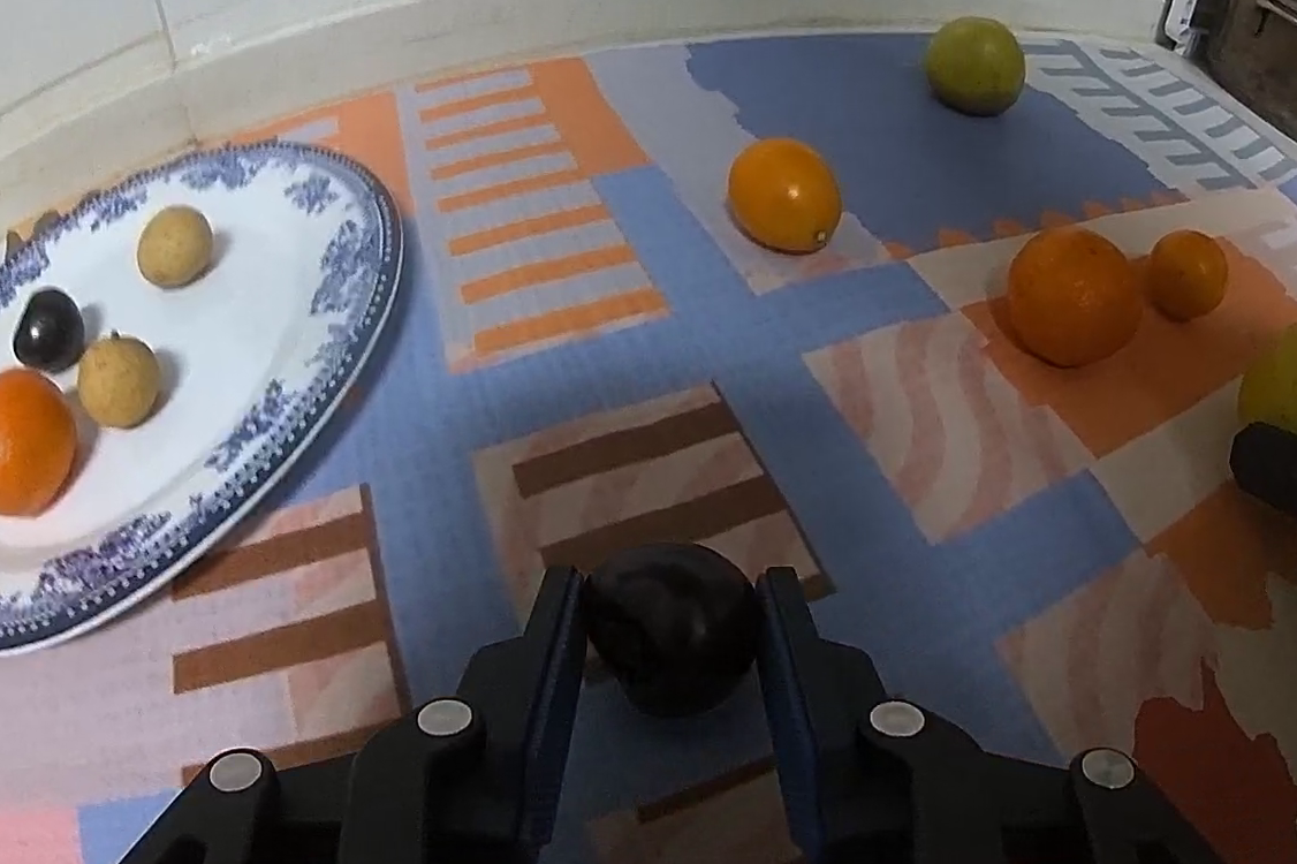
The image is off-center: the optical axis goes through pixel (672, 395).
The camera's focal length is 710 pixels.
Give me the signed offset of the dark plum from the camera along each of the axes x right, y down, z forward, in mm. (0, 34, 100)
